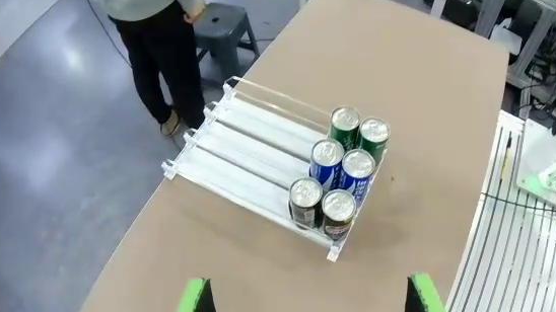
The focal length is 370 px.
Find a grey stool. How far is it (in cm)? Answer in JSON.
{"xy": [222, 24], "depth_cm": 162.0}
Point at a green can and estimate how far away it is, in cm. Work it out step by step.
Pixel: (344, 121)
Opposite edges: (329, 127), (358, 130)
Span in pixels = √((358 − 329)² + (130 − 127)²) = 29 px
Real span ≈ 4.8 cm
Depth = focal length × real span ÷ span in pixels = 370 × 4.8 ÷ 29 = 61.2 cm
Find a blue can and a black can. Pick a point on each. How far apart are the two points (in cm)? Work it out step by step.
Blue can: pixel (328, 150), depth ≈ 58.1 cm
Black can: pixel (305, 190), depth ≈ 56.5 cm
Gap in the image plane ≈ 7.3 cm
Depth gap = 58.1 − 56.5 = 1.6 cm
Total distance = √(gap in the image plane² + depth gap²) = √(7.3² + 1.6²) = 7.5 cm
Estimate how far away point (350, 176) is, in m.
0.563
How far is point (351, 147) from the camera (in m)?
0.650
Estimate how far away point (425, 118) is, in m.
0.793
